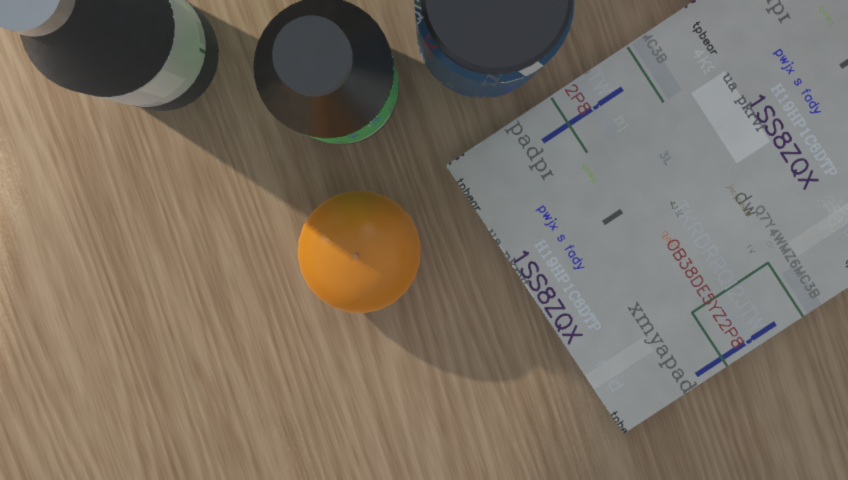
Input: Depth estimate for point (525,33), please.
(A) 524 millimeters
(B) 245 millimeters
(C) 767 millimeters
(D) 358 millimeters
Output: A
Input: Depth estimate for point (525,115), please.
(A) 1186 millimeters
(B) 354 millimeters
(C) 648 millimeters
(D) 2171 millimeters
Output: C
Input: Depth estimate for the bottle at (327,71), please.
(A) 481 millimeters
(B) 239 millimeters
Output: A
